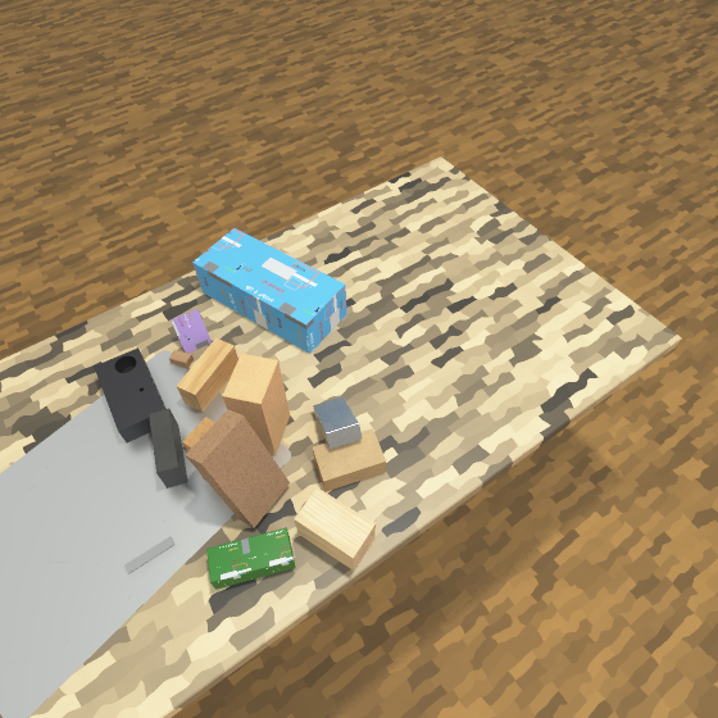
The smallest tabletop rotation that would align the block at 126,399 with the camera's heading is 29°.
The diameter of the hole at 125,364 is 1.4 in.
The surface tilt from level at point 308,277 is 0°.
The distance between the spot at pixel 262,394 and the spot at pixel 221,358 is 7.6 in.
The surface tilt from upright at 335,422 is 60°.
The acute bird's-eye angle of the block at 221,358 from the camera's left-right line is 63°.
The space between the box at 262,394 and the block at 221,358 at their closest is 3.0 in.
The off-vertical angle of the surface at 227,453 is 22°.
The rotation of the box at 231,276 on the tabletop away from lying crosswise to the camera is 35°.
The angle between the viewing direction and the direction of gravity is 36°.
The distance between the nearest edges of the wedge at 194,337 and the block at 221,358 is 1.5 in.
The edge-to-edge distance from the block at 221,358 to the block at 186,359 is 1.5 in.
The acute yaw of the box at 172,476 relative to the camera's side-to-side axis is 72°.
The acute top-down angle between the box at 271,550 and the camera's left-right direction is 15°.
